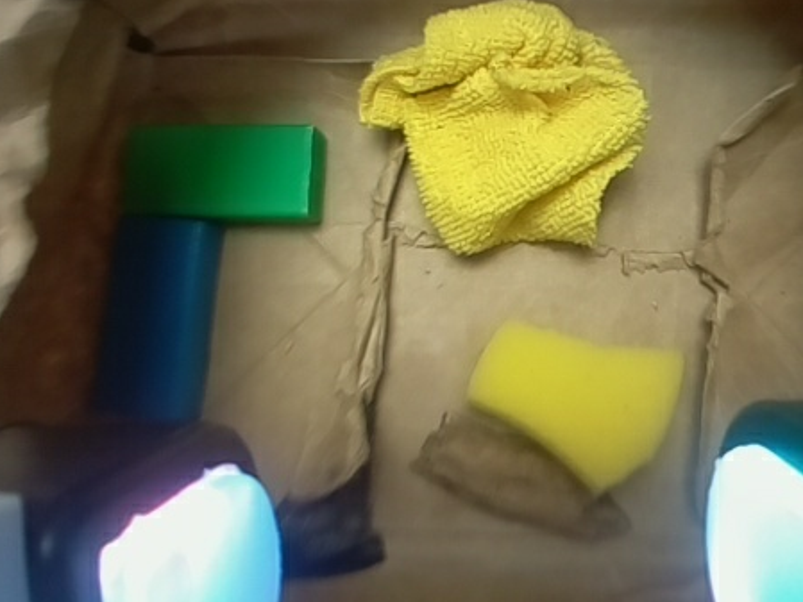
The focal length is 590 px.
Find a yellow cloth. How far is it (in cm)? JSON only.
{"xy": [508, 122], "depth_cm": 16.4}
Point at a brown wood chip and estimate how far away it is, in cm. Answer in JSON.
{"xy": [499, 470], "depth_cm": 17.0}
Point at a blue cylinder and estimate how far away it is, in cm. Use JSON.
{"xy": [160, 320], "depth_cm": 17.8}
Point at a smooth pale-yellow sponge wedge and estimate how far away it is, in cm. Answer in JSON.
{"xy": [580, 397], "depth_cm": 15.9}
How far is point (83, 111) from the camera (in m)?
0.158
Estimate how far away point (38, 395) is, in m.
0.143
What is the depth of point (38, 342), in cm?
14.4
